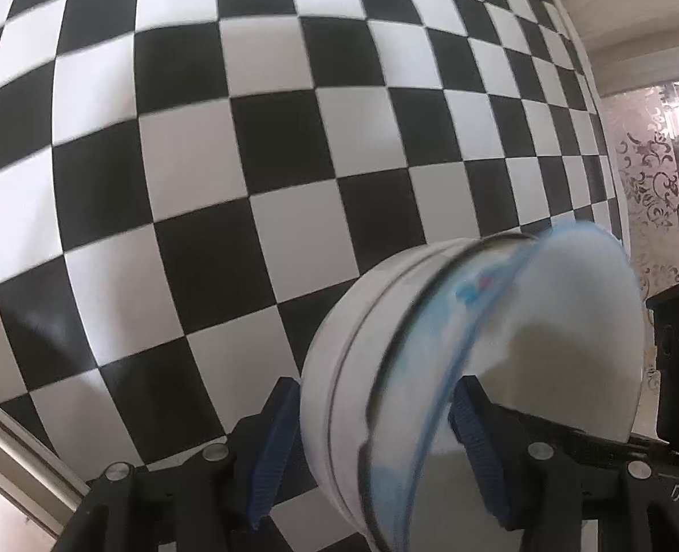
further back: the spot at pixel (x=596, y=482) or the spot at pixel (x=327, y=296) ... spot at pixel (x=327, y=296)
distance camera to the spot at pixel (x=345, y=7) (centimeters) ... 13.6
true distance the spot at pixel (x=345, y=7) to the spot at pixel (x=327, y=296) (centimeters) ... 14.0
farther target (the spot at pixel (x=500, y=454), the spot at pixel (x=142, y=405)) ... spot at pixel (x=142, y=405)
farther object (the spot at pixel (x=635, y=465) | the spot at pixel (x=409, y=140)) ... spot at pixel (x=409, y=140)
spatial distance the spot at pixel (x=596, y=482) to the spot at pixel (x=142, y=405) (centimeters) ... 14.3
the spot at pixel (x=635, y=465) distance from the spot at pixel (x=500, y=454) (centimeters) ... 3.7
